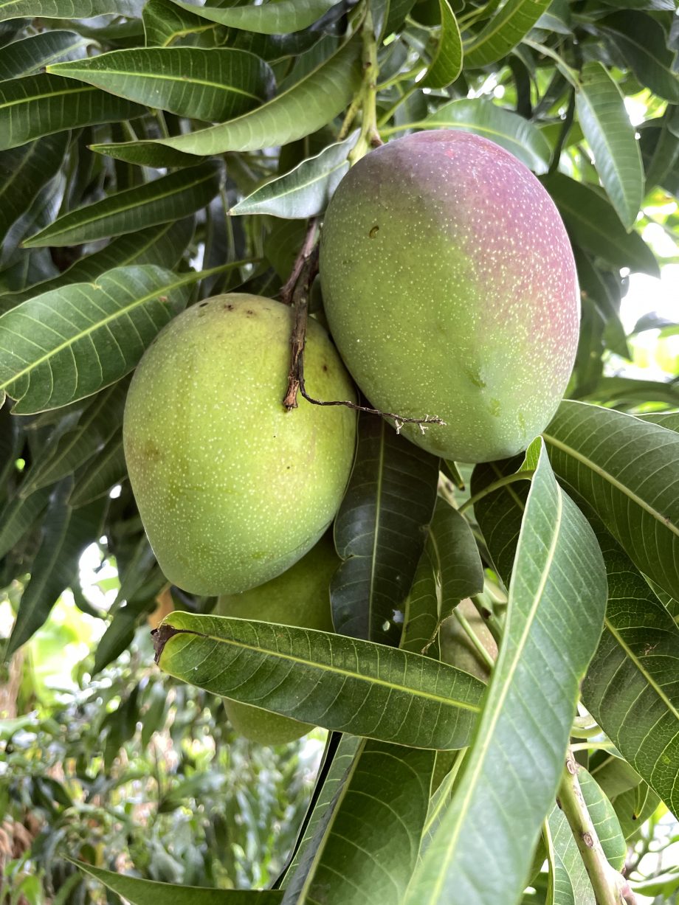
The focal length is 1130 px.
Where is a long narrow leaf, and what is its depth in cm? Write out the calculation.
Position in the image: (324, 678)
Edges: (159, 640), (476, 713)
Apparent size = sqrt((476 - 159)^2 + (713 - 640)^2) = 325 px
Real size: about 10.8 cm
Distance from the camera = focal length * real size / apparent size = 1130 * 10.8 / 325 = 37.6 cm
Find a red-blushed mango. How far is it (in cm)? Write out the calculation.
Position in the image: (451, 292)
Edges: (404, 138), (502, 455)
Apparent size = sqrt((502 - 404)^2 + (455 - 138)^2) = 332 px
Real size: about 12.2 cm
Distance from the camera = focal length * real size / apparent size = 1130 * 12.2 / 332 = 41.5 cm
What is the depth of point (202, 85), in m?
0.47
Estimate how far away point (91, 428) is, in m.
0.56
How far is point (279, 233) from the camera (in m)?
0.52
